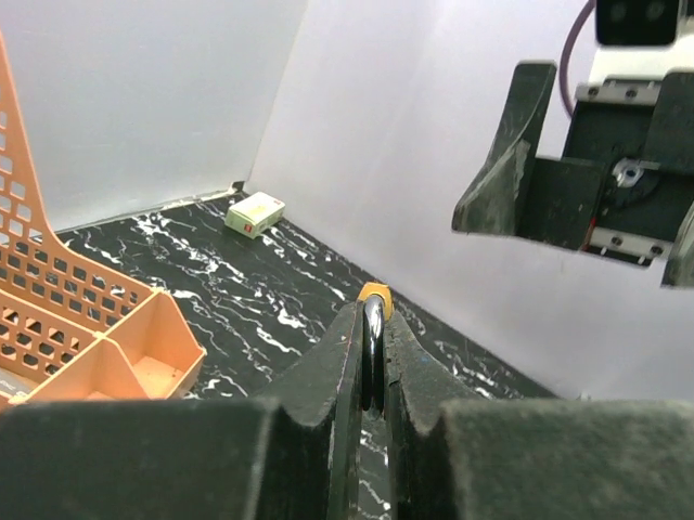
Measured from the camera, point x=632, y=347 is 27.6 in away.
From the viewpoint of this photo, point x=64, y=171 is 24.6 in away.
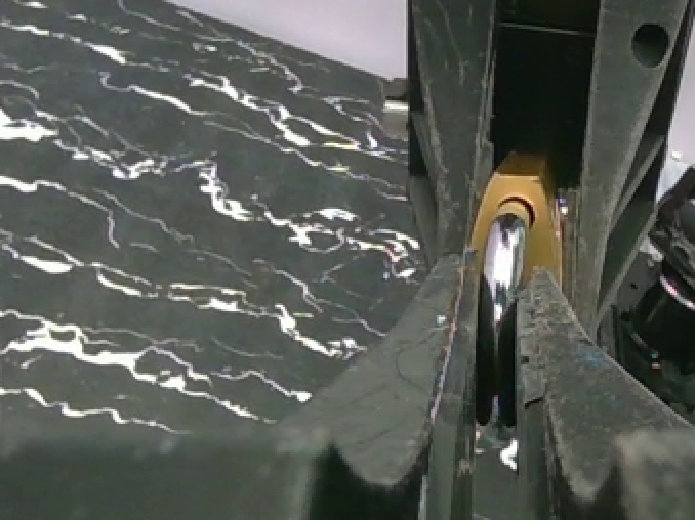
Measured from the camera, point x=644, y=285 is 25.3 in away.
From the viewpoint of this photo, point x=240, y=359 is 21.0 in away.
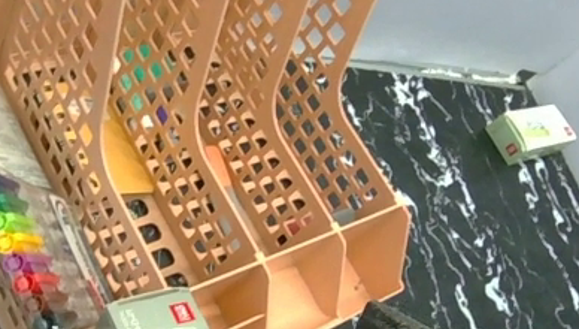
Measured from the camera, point x=299, y=71 is 24.1 in away.
From the viewpoint of this photo, point x=555, y=71 is 39.2 in away.
